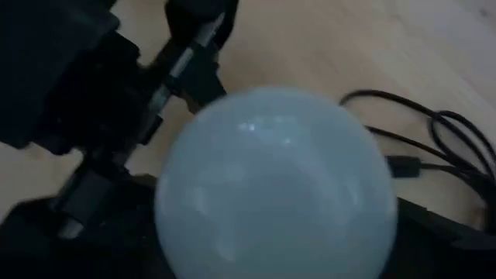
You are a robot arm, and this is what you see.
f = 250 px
[INFO] the pale dome separation from fingertips (cm): 4.6
